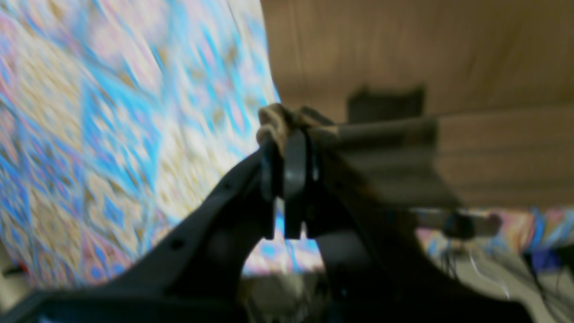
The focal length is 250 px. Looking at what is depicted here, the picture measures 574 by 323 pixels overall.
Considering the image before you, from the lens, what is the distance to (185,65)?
0.18 metres

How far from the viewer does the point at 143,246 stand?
27.1cm

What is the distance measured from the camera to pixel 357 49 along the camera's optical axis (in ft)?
0.46

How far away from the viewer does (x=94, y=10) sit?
0.642ft

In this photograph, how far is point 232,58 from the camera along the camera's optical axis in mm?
172

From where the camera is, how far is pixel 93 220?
0.945 ft

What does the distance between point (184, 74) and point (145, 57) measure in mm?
37

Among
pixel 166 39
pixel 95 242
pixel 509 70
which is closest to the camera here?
pixel 509 70

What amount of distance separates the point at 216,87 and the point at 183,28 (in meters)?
0.04

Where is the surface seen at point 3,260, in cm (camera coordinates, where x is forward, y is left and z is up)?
(41.8, 47.2, -16.6)

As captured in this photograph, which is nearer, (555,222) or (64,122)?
(555,222)

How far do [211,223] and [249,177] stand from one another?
2.6cm

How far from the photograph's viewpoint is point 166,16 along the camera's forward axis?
17.8cm

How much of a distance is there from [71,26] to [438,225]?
313mm

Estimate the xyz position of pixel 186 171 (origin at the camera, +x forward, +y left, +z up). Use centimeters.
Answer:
(22.0, 8.6, -0.8)

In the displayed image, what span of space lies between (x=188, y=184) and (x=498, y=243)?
230mm

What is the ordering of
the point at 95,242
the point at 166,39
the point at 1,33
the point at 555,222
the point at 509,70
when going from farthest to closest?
the point at 95,242, the point at 1,33, the point at 166,39, the point at 555,222, the point at 509,70

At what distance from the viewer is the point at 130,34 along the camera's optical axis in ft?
0.63

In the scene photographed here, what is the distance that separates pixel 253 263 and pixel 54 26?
0.875ft

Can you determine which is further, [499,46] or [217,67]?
[217,67]

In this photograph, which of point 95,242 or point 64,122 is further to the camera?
point 95,242

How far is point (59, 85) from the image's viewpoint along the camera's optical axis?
237mm

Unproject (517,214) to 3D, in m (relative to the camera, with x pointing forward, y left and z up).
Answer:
(0.144, -0.135, -0.031)
